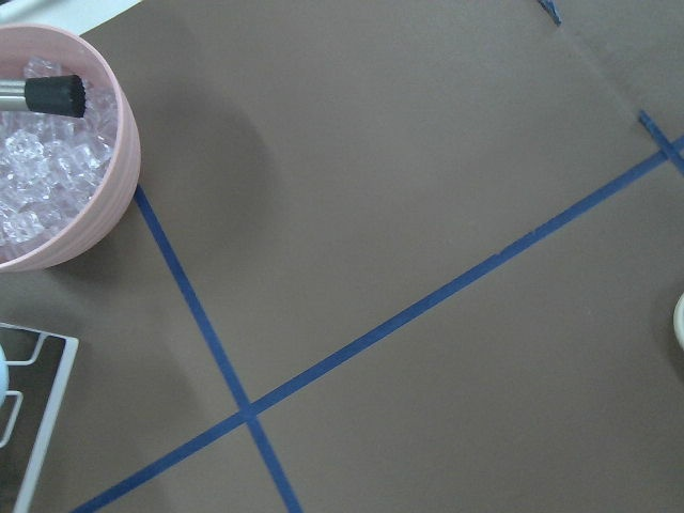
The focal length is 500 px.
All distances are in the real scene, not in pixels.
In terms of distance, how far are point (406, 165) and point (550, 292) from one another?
0.156 m

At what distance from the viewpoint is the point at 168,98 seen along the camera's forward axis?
1.495ft

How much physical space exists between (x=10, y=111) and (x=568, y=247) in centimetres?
45.3

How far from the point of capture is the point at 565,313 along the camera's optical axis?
0.386 meters

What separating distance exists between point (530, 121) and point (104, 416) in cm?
42.7

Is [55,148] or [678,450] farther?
[55,148]

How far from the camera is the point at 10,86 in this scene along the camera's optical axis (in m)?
0.376

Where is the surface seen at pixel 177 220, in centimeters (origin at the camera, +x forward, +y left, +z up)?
(42.8, 14.2, 3.3)

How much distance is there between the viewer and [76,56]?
39.0cm

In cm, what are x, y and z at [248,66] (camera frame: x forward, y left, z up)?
(45.6, 8.6, 17.7)

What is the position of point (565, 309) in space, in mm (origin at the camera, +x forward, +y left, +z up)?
(386, -174, -39)

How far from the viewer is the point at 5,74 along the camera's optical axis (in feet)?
1.348

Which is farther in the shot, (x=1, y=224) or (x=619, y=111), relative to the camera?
(x=619, y=111)

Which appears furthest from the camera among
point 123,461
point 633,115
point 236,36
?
point 236,36

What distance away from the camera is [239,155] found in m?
0.437

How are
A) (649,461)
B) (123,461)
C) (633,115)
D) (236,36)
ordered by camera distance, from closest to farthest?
(649,461) < (123,461) < (633,115) < (236,36)

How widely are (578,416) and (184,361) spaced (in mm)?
307

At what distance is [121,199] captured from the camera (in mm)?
380

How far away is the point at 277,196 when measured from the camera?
426 millimetres

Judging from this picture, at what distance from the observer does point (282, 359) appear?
0.395m

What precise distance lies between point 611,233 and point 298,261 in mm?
253

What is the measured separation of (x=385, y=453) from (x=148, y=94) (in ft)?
1.231

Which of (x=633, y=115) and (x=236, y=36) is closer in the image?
(x=633, y=115)
